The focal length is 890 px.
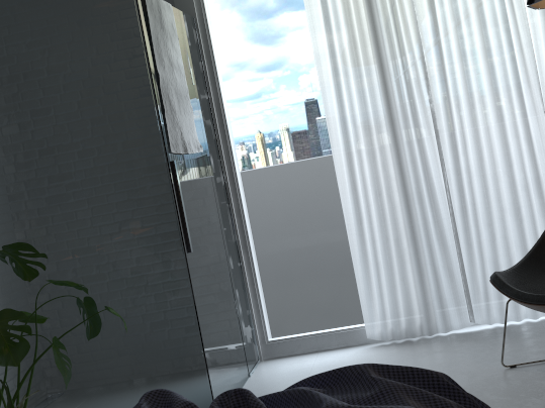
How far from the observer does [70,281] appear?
4.04 metres

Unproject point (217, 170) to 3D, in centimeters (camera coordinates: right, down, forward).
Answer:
(-32, -20, 520)

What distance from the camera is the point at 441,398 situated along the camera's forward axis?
6.94ft

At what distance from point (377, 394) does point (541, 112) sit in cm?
327

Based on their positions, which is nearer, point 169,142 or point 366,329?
point 169,142

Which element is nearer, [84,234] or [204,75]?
[84,234]

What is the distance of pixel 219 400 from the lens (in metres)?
2.27

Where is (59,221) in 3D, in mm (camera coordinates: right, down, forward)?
(-1015, 83, 4278)

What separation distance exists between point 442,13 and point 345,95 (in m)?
0.72

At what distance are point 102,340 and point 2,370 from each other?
53 centimetres

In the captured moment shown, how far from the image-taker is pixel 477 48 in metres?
5.04

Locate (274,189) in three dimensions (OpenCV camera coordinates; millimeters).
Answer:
(13, -90, 5382)

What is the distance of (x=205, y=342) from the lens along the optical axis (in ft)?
14.0

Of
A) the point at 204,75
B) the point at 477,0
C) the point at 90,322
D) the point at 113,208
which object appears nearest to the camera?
the point at 90,322

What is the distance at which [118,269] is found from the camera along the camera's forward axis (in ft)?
13.9

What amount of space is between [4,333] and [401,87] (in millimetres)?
2743

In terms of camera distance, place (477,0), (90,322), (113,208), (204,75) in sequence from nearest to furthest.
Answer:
1. (90,322)
2. (113,208)
3. (477,0)
4. (204,75)

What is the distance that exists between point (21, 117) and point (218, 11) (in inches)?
61.9

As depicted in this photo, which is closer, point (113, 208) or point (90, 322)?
point (90, 322)

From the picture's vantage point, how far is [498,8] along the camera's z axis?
16.4 ft

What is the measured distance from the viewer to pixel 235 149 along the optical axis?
5.40 meters

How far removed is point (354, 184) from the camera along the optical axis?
513cm

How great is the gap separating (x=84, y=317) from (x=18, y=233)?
1.97 ft
